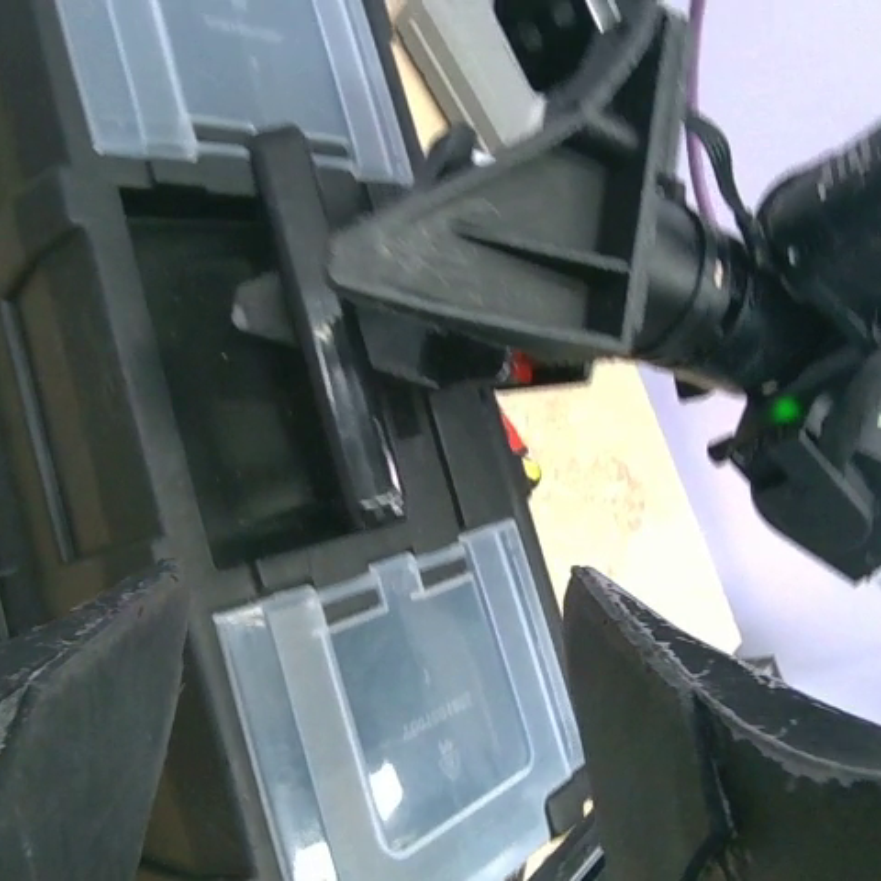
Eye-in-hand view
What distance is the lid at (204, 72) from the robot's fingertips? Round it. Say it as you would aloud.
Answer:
Twenty-two centimetres
